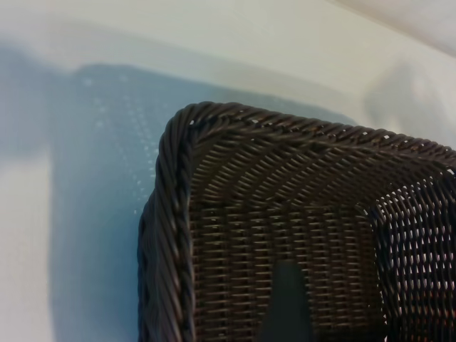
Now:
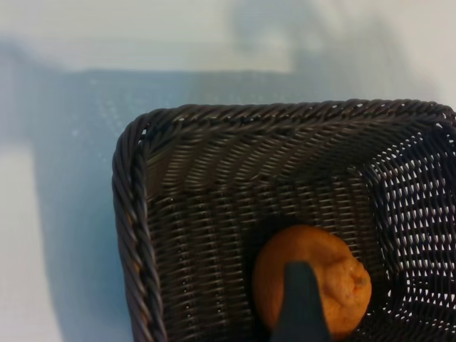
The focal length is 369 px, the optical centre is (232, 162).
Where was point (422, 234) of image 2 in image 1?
[424, 280]
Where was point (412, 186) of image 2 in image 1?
[417, 230]
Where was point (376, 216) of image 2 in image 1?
[378, 258]
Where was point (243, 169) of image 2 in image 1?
[263, 186]
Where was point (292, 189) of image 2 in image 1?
[303, 217]
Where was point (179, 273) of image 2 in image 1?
hidden
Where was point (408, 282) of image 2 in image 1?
[406, 328]
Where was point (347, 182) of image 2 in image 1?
[354, 218]
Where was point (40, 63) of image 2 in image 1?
[78, 48]
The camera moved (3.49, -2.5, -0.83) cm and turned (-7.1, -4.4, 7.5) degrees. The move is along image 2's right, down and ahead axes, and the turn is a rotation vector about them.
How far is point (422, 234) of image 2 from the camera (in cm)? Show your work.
In image 1: (424, 280)
Lens distortion: small
Without the rotation = (424, 280) rotated by (7.1, 4.4, -7.5) degrees = (467, 208)
Disparity in x = 467 - 422 = 45 px
Pixels from centre = 467 - 232 = 235 px
Depth = (focal length * move right - pixels from centre * move ahead) / disparity = (369 * 3.49 - 235 * (-0.83)) / 45 = (1287.81 - (-195.05)) / 45 = 1482.86 / 45 = 33.0 cm
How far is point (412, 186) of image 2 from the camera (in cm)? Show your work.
In image 1: (417, 230)
Lens distortion: small
Without the rotation = (417, 230) rotated by (7.1, 4.4, -7.5) degrees = (456, 158)
Disparity in x = 456 - 412 = 44 px
Pixels from centre = 456 - 232 = 224 px
Depth = (focal length * move right - pixels from centre * move ahead) / disparity = (369 * 3.49 - 224 * (-0.83)) / 44 = (1287.81 - (-185.92)) / 44 = 1473.73 / 44 = 33.5 cm
